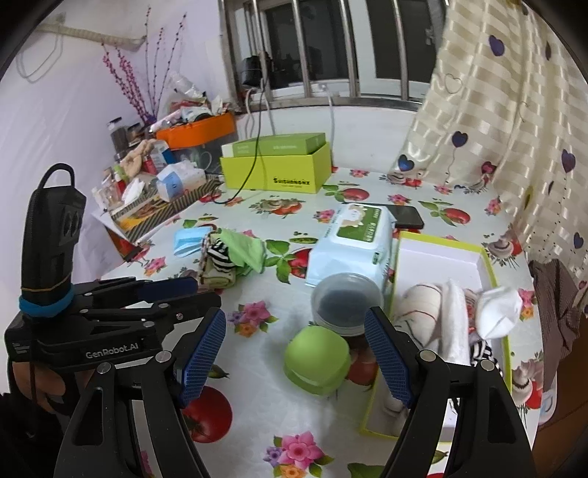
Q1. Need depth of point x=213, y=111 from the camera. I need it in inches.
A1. 25 inches.

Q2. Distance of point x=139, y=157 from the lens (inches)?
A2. 27 inches.

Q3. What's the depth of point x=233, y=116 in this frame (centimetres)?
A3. 67 centimetres.

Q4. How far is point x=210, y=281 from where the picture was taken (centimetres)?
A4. 30 centimetres.

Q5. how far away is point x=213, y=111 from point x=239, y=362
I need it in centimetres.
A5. 76 centimetres.

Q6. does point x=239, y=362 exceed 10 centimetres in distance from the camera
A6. Yes.

